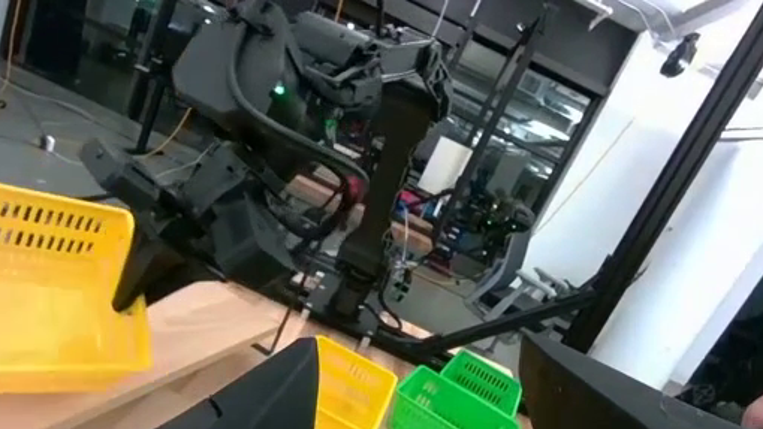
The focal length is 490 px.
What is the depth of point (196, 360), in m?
0.465
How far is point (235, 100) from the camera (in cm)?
28.0
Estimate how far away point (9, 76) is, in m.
4.089
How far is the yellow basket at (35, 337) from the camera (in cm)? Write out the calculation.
Physical size: about 14.2 cm
Edge pixels: (44, 193), (44, 392)
Size in the image = 392 - 193 = 199 px
Distance = focal length * physical size / size in the image = 490 * 14.2 / 199 = 35.0 cm
